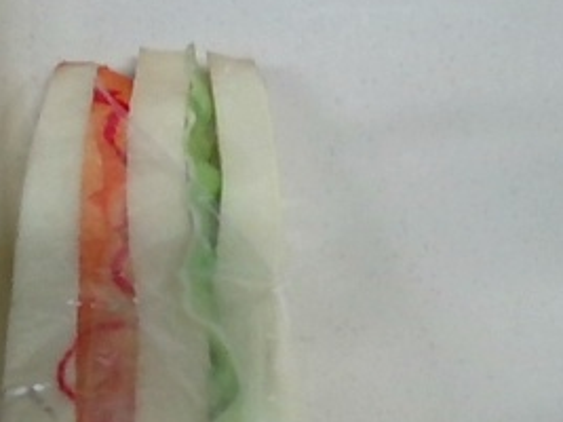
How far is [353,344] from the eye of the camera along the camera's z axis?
20.3 centimetres

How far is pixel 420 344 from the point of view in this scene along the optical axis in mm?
206

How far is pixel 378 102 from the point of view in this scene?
0.658ft

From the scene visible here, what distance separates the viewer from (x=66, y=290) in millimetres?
136

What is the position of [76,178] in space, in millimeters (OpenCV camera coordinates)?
(-39, -6, 155)

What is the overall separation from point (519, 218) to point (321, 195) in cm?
5.1

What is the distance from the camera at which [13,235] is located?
0.191m

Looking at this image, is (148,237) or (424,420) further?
(424,420)

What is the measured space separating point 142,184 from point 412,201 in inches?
3.02

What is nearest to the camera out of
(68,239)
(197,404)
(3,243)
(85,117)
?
(197,404)

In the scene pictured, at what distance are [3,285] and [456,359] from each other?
0.369ft

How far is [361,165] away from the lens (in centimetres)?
20.1

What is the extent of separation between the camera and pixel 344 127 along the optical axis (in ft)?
0.656

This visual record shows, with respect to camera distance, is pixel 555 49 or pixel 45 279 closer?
pixel 45 279

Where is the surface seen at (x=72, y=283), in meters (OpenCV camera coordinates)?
(-0.035, 0.012, 0.137)

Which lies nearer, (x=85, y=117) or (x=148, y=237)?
(x=148, y=237)

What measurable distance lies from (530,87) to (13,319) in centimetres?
13.7

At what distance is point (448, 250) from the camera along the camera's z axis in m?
0.205

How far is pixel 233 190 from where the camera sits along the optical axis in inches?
6.10

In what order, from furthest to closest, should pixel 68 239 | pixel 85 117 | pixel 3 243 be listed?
pixel 3 243 > pixel 85 117 > pixel 68 239

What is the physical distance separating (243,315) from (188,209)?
25 mm

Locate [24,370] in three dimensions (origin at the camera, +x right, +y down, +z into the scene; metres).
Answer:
(-0.040, 0.025, 0.127)
